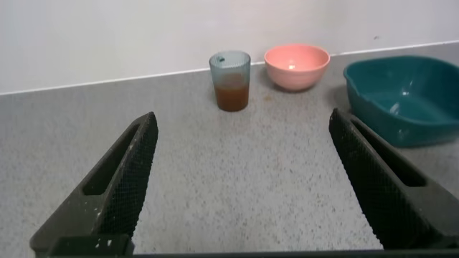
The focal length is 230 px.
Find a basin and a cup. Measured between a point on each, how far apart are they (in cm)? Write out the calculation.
Basin: at (402, 97), depth ~ 49.1 cm
Cup: at (230, 80), depth ~ 45.5 cm
Gap in the image plane ~ 37.0 cm
Depth gap = 49.1 - 45.5 = 3.6 cm
Total distance = sqrt(gap in the image plane**2 + depth gap**2) = sqrt(37.0**2 + 3.6**2) = 37.2 cm
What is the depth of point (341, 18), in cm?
62.6
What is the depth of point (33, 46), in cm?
60.3
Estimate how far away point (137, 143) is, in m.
0.094
